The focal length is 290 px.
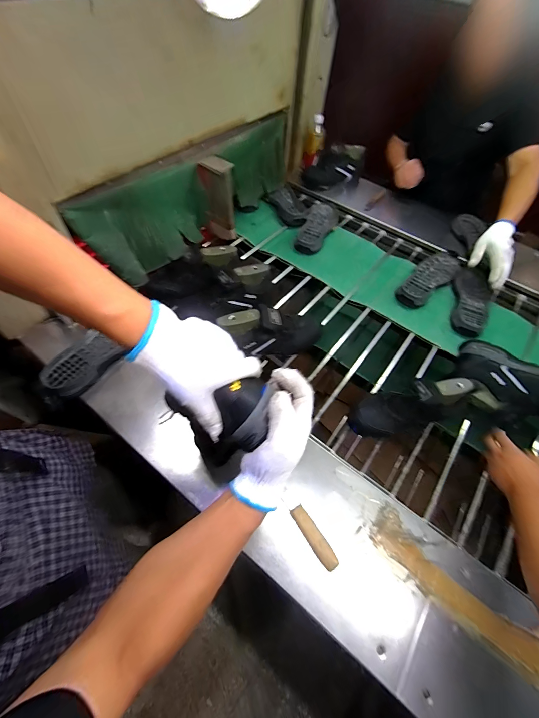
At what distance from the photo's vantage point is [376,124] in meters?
1.13

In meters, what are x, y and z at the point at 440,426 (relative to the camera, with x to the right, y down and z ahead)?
(0.574, 0.228, 0.989)

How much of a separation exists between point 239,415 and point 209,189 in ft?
2.47

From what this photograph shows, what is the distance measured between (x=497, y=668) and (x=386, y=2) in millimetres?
1561

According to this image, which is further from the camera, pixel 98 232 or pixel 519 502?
pixel 98 232

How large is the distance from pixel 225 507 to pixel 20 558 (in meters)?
0.32

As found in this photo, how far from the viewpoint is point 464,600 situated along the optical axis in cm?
48.5

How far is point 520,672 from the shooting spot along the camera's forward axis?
432 millimetres

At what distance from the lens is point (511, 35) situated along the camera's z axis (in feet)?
2.79

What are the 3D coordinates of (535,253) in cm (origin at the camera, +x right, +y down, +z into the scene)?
(92.1, -36.6, 102.0)

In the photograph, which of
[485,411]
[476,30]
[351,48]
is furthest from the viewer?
[351,48]

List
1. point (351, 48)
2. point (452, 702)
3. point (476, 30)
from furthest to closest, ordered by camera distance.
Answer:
point (351, 48) > point (476, 30) > point (452, 702)

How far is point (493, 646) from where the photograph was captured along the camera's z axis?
1.485 ft

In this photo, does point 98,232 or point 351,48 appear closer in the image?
point 98,232

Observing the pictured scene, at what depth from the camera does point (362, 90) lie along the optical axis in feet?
3.48

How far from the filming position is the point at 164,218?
32.76 inches

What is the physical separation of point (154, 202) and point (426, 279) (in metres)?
0.84

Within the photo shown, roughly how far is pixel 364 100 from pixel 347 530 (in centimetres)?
139.3

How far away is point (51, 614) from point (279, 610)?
836mm

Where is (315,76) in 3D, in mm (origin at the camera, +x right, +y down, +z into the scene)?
(157, -971, 1010)

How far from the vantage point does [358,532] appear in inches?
20.90

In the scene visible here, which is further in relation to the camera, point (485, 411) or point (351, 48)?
point (351, 48)

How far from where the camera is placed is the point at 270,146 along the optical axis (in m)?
1.04
